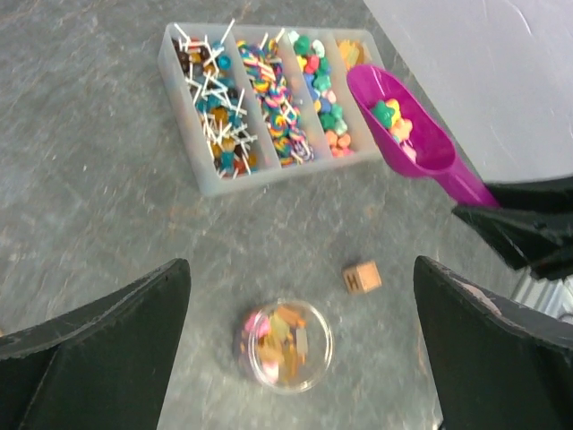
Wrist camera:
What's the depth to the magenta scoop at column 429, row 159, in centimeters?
It's 35.4 cm away.
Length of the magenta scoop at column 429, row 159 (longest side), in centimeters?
About 15.9 cm, I think.
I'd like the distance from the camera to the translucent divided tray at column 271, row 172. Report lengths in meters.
The depth is 0.404 m.
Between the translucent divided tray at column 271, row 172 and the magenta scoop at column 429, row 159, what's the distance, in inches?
~6.2 in
